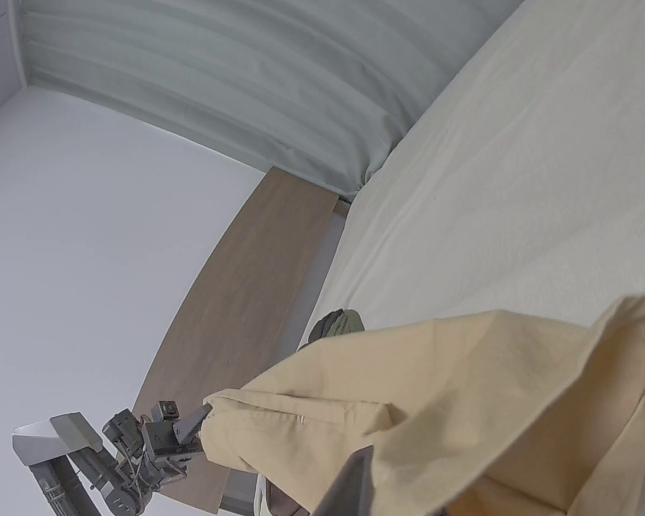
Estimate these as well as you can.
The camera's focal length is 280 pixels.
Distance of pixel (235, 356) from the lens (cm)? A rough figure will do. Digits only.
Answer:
100
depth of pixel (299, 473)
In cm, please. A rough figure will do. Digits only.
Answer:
19
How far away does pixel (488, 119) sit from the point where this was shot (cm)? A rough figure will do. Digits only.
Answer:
43
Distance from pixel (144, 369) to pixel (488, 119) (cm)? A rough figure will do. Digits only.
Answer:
126
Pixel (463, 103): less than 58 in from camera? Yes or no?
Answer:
Yes
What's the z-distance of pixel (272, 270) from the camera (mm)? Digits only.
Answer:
1222
